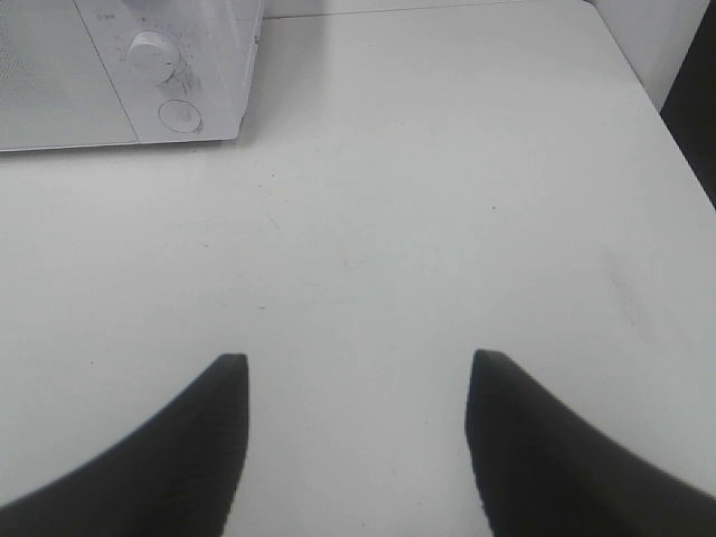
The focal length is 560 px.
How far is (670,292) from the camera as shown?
41.5cm

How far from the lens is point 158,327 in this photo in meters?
0.418

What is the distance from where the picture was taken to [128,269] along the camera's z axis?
1.491ft

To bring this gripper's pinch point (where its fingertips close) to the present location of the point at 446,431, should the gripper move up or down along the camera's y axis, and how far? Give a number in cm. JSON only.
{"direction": "down", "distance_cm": 8.5}

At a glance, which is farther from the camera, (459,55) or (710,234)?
(459,55)

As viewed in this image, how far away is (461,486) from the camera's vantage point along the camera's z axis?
33.6 cm

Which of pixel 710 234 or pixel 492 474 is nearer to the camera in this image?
pixel 492 474

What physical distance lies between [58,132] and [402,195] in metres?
0.317

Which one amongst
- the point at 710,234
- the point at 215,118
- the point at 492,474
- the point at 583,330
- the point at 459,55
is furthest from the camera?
the point at 459,55

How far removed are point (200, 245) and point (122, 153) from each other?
153 mm

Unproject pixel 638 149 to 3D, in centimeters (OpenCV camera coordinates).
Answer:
(25.5, -9.0, 51.5)

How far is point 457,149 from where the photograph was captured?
0.526m

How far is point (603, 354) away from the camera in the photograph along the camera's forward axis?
386 millimetres

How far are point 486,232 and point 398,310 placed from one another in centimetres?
10.5

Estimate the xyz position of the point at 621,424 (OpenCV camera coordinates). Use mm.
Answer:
(166, 111, 355)

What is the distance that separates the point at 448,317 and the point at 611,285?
0.414 feet

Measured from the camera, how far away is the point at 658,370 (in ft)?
1.237

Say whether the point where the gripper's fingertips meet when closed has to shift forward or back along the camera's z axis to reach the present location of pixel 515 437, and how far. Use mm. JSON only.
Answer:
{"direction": "back", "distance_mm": 27}

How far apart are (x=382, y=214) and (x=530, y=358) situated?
171mm

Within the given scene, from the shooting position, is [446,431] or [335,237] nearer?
[446,431]

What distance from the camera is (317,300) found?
425mm

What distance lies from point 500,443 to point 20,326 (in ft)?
1.407

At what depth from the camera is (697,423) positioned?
0.354 metres

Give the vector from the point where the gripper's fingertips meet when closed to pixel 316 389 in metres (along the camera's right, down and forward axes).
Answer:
(-0.029, 0.065, 0.259)

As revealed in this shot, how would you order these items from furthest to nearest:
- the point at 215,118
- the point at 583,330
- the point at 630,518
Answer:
the point at 215,118
the point at 583,330
the point at 630,518

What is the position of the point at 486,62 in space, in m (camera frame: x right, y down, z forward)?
(0.140, -0.203, 0.615)

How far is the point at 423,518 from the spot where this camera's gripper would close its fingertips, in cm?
24.4
